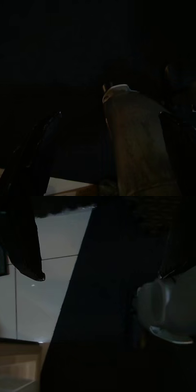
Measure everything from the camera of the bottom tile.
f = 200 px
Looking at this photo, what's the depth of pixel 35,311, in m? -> 0.664m.
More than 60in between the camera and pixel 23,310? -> No.
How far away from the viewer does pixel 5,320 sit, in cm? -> 67.9cm.
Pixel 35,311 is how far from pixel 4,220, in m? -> 0.632m.
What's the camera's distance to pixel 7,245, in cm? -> 7.5cm.
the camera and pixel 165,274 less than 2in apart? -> No.
